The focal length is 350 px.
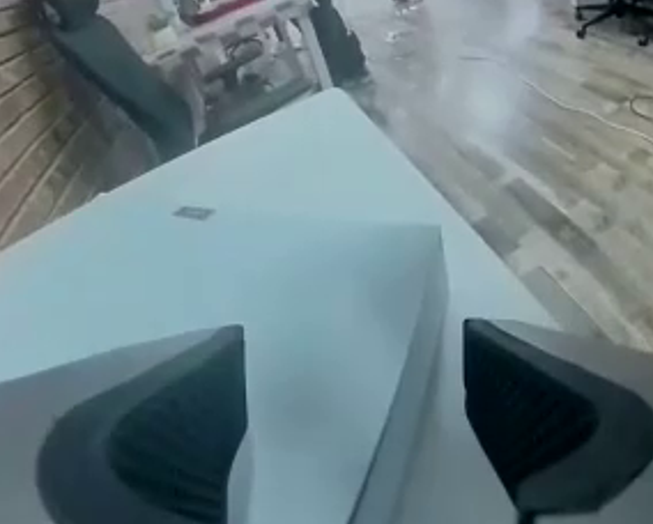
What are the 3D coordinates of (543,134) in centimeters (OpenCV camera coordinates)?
(96.9, -52.0, 128.4)

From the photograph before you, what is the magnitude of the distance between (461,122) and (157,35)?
1498 millimetres

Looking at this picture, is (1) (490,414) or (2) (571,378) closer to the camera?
(2) (571,378)

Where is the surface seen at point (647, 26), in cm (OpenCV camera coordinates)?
(214.5, -139.8, 135.8)

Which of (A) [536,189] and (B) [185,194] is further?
(A) [536,189]

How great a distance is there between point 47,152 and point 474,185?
4.560 feet

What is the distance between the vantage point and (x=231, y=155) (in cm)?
38.5

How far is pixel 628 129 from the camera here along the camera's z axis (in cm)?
110.1

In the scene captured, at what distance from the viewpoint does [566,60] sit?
1482 millimetres

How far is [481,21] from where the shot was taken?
6.789 feet

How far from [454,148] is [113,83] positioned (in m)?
1.348

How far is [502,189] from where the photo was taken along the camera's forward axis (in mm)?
1229

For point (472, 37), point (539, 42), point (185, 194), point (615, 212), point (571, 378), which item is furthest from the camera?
point (472, 37)

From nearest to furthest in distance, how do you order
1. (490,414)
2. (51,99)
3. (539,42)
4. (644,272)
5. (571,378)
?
1. (571,378)
2. (490,414)
3. (51,99)
4. (644,272)
5. (539,42)

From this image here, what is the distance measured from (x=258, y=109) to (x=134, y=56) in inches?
19.21

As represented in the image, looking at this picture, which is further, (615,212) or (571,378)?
(615,212)

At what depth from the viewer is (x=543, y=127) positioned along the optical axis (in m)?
1.303

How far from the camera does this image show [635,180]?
3.257 ft

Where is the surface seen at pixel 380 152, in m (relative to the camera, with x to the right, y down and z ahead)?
(0.049, -0.098, 0.301)

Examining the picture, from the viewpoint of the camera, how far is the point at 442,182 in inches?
53.71

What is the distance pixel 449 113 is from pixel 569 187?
755mm

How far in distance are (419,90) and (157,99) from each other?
4.960 ft

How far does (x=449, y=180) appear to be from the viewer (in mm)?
1353
